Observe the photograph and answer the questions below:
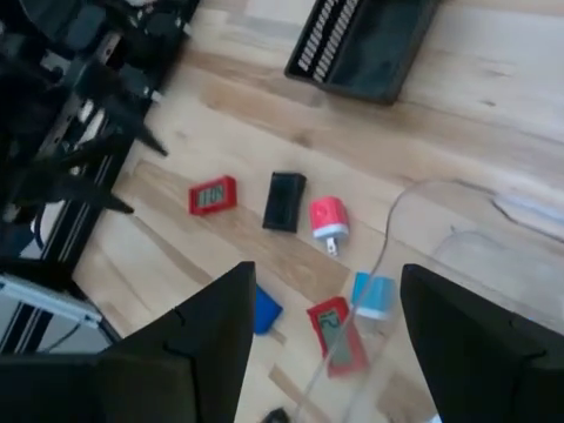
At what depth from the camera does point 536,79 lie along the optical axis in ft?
0.984

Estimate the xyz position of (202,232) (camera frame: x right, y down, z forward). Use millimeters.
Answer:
(-96, 25, 470)

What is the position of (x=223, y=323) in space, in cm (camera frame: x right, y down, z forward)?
(-1.1, 2.2, 7.4)

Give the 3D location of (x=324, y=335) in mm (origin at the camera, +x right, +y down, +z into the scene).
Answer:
(39, 111, 339)

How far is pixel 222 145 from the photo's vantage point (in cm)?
48.3

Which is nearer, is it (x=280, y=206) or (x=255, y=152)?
(x=280, y=206)

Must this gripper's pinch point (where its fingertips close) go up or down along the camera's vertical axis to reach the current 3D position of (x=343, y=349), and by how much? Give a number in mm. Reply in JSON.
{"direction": "down", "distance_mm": 100}

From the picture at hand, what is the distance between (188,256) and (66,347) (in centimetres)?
27.0

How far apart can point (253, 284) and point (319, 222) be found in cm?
25.4

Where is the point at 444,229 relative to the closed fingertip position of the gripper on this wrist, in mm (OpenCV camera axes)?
(122, -4, 206)

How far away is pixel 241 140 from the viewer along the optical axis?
0.467m

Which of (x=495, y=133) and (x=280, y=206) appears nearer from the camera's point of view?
(x=495, y=133)

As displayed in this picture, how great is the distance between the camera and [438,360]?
0.083 m

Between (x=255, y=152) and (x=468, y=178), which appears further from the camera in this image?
(x=255, y=152)

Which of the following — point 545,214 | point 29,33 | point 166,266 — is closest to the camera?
point 545,214

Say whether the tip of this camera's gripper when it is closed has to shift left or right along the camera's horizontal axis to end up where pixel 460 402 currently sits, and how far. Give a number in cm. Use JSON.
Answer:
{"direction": "right", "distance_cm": 2.2}

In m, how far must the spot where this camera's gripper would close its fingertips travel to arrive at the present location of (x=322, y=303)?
0.247

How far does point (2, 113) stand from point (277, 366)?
0.308 metres

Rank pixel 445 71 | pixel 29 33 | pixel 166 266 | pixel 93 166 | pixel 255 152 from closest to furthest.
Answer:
pixel 445 71, pixel 255 152, pixel 166 266, pixel 93 166, pixel 29 33

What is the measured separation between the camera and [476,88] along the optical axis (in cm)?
32.5

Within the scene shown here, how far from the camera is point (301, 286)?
0.377m

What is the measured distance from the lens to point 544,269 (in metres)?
0.269

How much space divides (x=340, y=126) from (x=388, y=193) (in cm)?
9.2

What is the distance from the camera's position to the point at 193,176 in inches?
19.73

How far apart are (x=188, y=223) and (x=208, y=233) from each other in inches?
1.54

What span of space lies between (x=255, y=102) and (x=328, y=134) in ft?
0.389

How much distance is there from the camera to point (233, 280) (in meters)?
0.092
